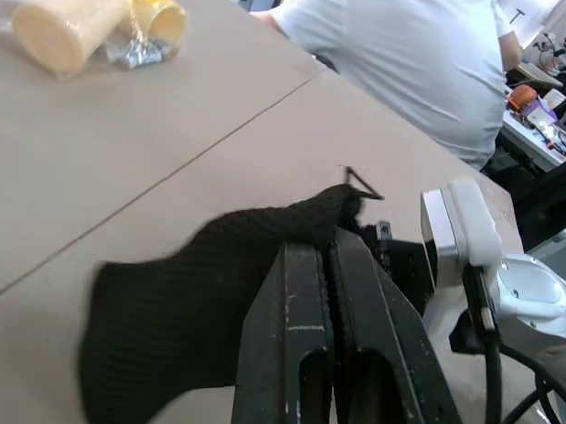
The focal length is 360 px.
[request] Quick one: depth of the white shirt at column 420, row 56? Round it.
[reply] About 75cm.
